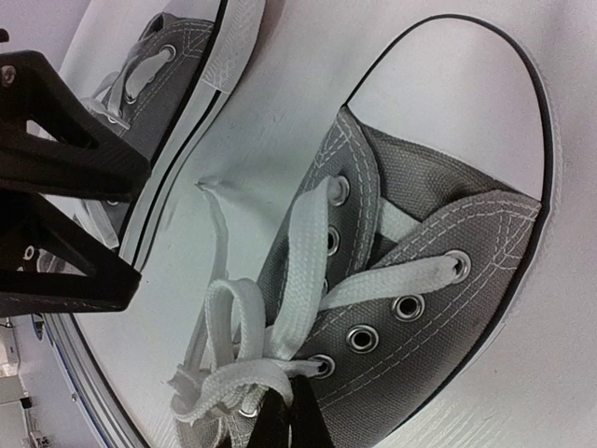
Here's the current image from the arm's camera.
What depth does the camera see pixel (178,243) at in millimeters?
I'd estimate 203 millimeters.
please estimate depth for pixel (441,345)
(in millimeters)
It's 83 millimeters away.
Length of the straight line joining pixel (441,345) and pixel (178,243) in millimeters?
About 170 millimeters apart.
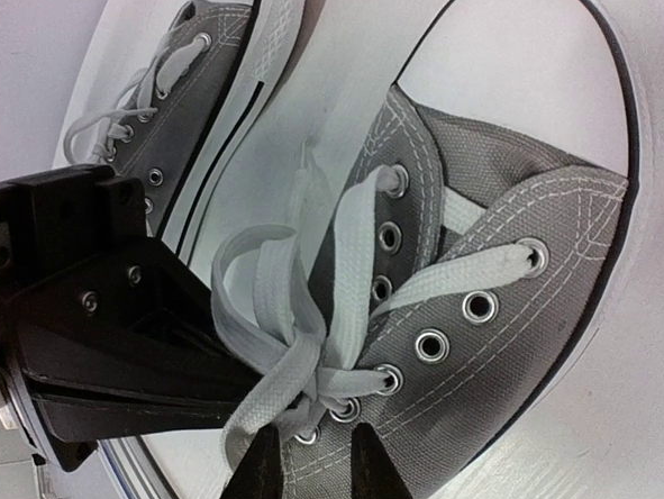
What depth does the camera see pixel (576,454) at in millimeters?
I'd estimate 101 millimeters.
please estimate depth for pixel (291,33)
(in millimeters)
It's 169 millimeters away.
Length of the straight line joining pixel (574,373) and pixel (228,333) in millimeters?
About 110 millimeters apart.
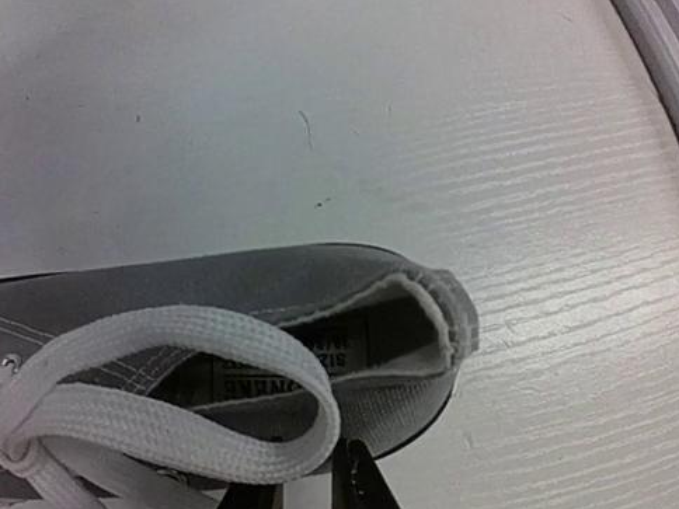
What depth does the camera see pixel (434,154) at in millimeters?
I'd estimate 167 millimeters.
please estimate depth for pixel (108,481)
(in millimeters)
It's 94 millimeters away.
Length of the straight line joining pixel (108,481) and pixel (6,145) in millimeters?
About 185 millimeters apart.
